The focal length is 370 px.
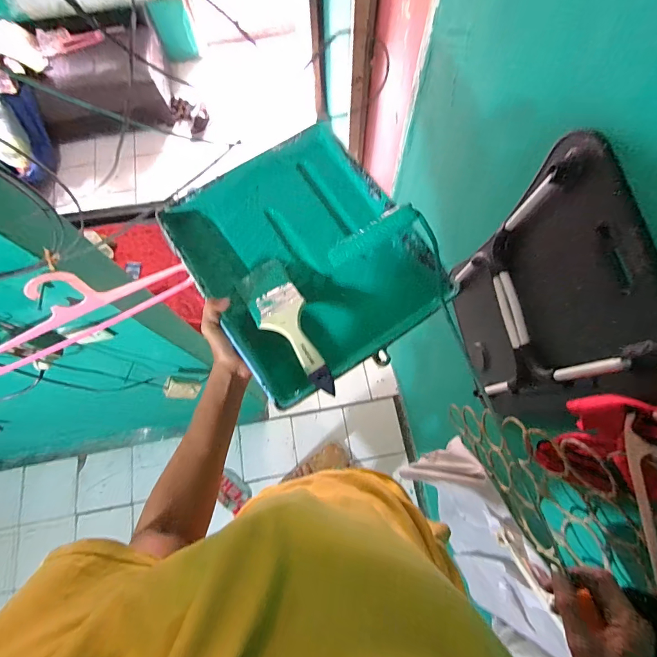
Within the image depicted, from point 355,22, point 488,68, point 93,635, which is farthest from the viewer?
point 355,22

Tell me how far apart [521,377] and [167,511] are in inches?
25.70

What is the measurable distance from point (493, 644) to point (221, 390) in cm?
36.0

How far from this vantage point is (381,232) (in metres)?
0.542

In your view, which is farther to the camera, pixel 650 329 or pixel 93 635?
pixel 650 329

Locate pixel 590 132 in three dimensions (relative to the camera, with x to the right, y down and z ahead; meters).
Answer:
(0.353, -0.264, 0.502)

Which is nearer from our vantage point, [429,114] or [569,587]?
[569,587]

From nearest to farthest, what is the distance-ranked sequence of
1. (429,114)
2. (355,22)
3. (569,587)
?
(569,587) → (429,114) → (355,22)

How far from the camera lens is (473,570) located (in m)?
1.207

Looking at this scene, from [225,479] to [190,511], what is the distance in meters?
1.806

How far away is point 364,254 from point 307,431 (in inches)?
70.18

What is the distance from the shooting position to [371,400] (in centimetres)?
220.7

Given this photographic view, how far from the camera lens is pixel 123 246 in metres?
1.373

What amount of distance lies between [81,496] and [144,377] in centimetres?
159.2

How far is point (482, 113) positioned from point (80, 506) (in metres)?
2.667

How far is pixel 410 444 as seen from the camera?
2.095 m

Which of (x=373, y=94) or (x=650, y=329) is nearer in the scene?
(x=650, y=329)

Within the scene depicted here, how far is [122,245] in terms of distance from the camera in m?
1.375

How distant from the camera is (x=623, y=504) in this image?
0.520m

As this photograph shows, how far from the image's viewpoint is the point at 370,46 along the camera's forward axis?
1.805 metres

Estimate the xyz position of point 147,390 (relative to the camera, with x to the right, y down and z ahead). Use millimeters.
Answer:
(-1121, 384, 2304)

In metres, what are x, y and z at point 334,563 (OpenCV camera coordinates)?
(0.004, 0.172, 0.272)

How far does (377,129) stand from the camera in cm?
203.3
